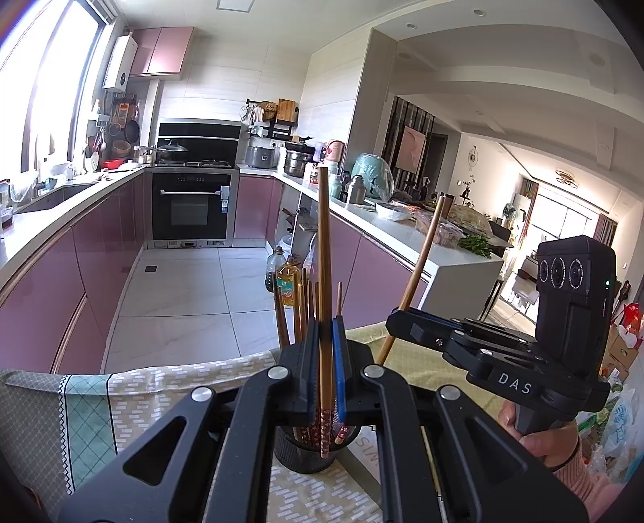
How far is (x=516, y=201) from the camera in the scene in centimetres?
518.0

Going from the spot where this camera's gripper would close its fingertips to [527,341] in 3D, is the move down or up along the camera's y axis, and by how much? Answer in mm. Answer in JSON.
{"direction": "down", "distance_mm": 29}

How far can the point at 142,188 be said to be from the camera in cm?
167.3

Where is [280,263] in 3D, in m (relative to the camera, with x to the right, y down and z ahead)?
(-0.307, 0.020, 1.768)

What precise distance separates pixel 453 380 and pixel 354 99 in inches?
72.25

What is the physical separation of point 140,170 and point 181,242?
0.82 meters

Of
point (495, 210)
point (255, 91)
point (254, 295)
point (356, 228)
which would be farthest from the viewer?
point (495, 210)

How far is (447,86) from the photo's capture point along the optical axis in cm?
194.4

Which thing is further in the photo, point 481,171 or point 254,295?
point 481,171

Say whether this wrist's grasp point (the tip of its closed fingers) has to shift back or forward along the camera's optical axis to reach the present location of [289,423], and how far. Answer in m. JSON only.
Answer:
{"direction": "back", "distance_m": 0.064}

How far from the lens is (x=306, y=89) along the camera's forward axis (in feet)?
7.58

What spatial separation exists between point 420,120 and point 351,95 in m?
2.40

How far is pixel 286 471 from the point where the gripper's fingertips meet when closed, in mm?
233

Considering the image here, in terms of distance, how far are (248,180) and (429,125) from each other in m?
3.16

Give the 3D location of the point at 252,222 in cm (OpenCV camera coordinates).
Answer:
(-69.1, -37.1, 234.6)

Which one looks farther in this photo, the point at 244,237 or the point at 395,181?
the point at 395,181

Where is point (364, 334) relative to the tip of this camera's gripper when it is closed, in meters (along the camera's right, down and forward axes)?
(0.082, 0.112, 0.341)

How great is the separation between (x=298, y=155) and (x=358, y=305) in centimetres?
142.9

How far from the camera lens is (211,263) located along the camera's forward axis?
6.584 ft

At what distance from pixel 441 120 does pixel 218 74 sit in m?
3.51

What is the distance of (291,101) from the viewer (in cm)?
236.0

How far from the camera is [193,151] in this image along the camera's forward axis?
2.05 meters

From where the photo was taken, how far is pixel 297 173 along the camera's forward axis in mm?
2028

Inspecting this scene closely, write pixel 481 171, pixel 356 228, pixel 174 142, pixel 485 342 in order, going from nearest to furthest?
pixel 485 342, pixel 356 228, pixel 174 142, pixel 481 171

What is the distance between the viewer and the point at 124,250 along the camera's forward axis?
135.5cm

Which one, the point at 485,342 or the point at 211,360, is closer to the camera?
the point at 485,342

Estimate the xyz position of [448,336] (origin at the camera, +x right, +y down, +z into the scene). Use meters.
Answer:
(0.077, 0.047, 0.134)
